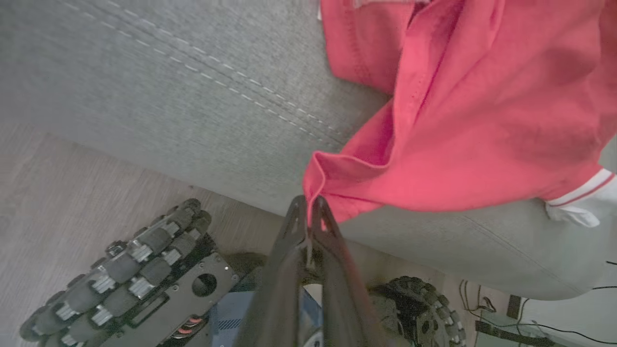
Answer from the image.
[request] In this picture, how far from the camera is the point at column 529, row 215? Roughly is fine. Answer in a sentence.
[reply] The point at column 529, row 215 sits 270 millimeters from the camera.
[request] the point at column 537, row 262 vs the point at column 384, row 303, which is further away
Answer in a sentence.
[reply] Depth comparison of the point at column 537, row 262 and the point at column 384, row 303: the farther is the point at column 384, row 303.
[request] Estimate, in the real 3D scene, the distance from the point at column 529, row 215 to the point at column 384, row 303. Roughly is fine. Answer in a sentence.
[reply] The distance from the point at column 529, row 215 to the point at column 384, row 303 is 262 millimeters.
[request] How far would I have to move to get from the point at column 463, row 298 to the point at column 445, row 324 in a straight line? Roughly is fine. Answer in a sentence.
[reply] Measured in 3D, the distance from the point at column 463, row 298 to the point at column 445, row 324 is 335 millimeters.
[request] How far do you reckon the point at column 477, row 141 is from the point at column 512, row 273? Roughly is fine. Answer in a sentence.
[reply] In the real scene, the point at column 477, row 141 and the point at column 512, row 273 are separated by 297 millimeters, point to point.
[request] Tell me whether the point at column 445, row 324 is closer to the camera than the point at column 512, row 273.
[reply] no
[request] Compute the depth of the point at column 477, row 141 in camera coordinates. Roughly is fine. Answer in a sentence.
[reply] The distance from the camera to the point at column 477, row 141 is 166 millimeters.
